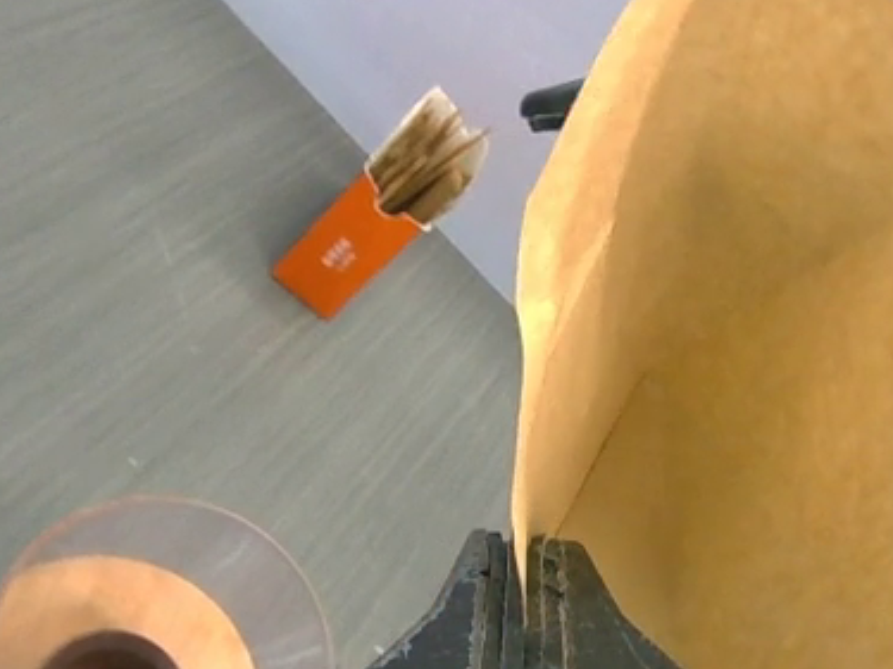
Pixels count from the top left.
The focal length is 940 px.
Question: width check, the small orange box located at (x=351, y=241) vs 10 centimetres: is it wider
Answer: No.

Question: The thin tan-brown paper coffee filter located at (x=791, y=263) or the small orange box located at (x=351, y=241): which one is nearer the camera?
Answer: thin tan-brown paper coffee filter

